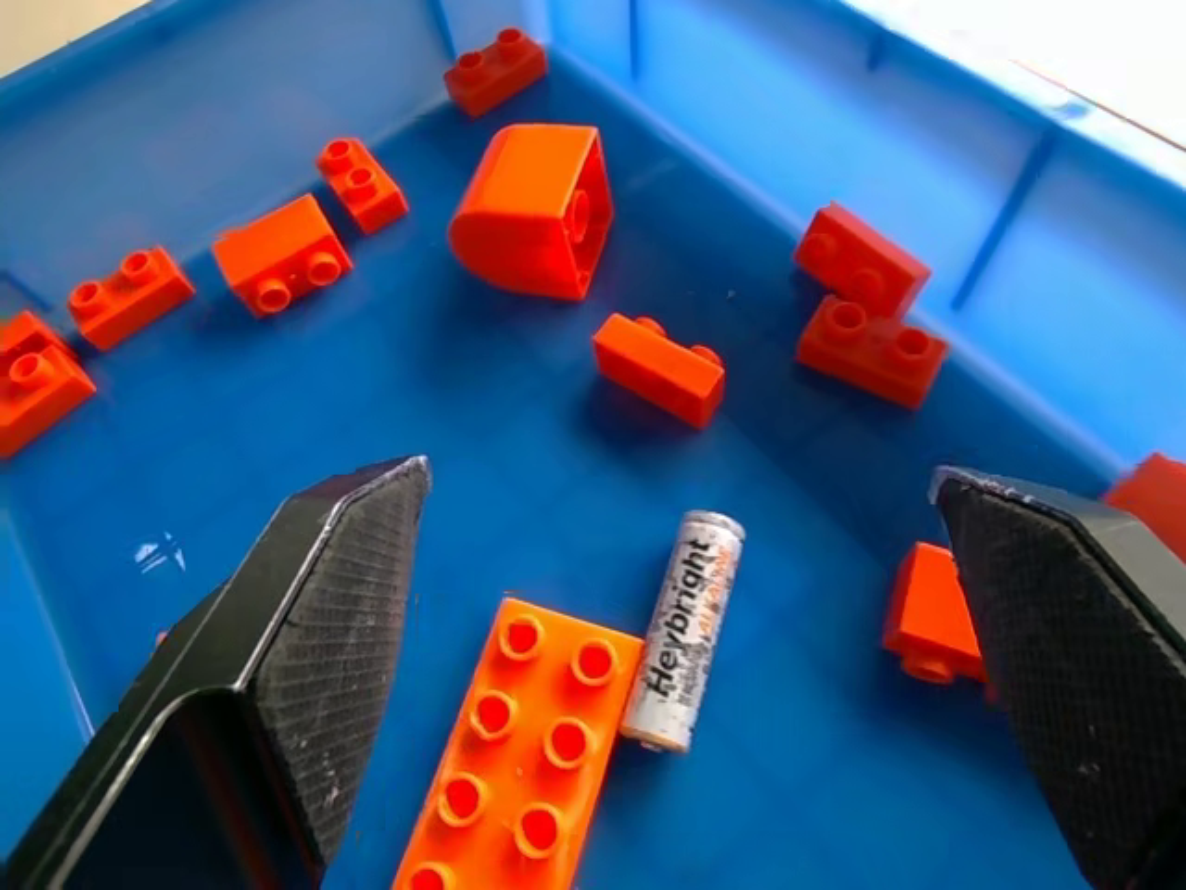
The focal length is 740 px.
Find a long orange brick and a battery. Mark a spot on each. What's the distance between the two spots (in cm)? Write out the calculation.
Long orange brick: at (497, 744), depth ~ 14.0 cm
Battery: at (681, 633), depth ~ 14.5 cm
Difference in the image plane ~ 4.1 cm
Depth difference = 14.5 - 14.0 = 0.5 cm
Distance = sqrt(difference in the image plane**2 + depth difference**2) = sqrt(4.1**2 + 0.5**2) = 4.1 cm
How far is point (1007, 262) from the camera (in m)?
0.159
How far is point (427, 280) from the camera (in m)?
0.208
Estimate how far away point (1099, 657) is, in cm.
6.8
